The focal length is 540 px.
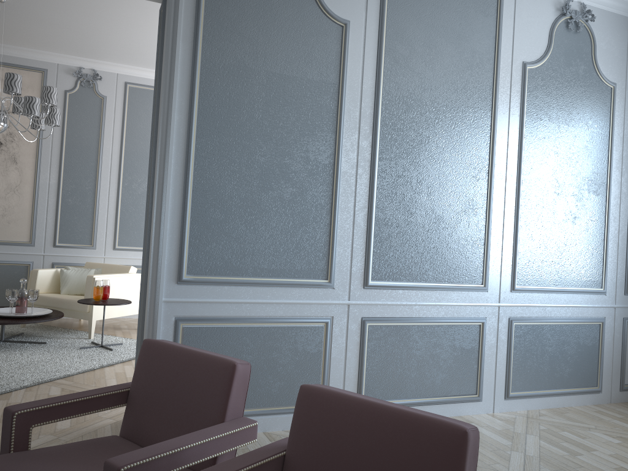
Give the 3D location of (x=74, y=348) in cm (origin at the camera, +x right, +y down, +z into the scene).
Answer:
(-189, 97, 430)

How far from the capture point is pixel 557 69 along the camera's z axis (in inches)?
138

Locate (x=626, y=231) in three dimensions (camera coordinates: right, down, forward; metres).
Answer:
(2.16, 0.04, 3.76)

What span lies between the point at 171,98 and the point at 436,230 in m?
1.63

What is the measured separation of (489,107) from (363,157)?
0.92 metres

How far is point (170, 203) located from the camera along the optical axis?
2.58m

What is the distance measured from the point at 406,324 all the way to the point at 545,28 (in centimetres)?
209

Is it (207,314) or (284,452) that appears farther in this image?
(207,314)

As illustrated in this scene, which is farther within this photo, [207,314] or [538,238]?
[538,238]

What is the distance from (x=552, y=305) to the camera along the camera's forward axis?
3.49 m

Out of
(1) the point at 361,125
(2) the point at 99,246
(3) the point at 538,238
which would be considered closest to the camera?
(1) the point at 361,125

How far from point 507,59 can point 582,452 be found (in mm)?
2259

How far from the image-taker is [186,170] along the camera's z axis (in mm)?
2604

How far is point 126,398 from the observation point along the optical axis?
1.79m

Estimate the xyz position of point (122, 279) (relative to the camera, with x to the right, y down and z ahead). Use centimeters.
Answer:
(-178, 50, 507)

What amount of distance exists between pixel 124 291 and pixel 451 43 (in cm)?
362

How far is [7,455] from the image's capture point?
1459mm

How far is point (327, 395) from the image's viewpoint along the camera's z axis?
1316 millimetres

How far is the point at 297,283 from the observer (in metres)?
2.81

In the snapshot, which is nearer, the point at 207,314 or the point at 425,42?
the point at 207,314

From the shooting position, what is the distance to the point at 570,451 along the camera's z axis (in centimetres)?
276

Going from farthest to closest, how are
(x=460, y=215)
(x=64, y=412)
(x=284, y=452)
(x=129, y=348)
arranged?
(x=129, y=348) → (x=460, y=215) → (x=64, y=412) → (x=284, y=452)

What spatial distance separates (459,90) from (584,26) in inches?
44.9
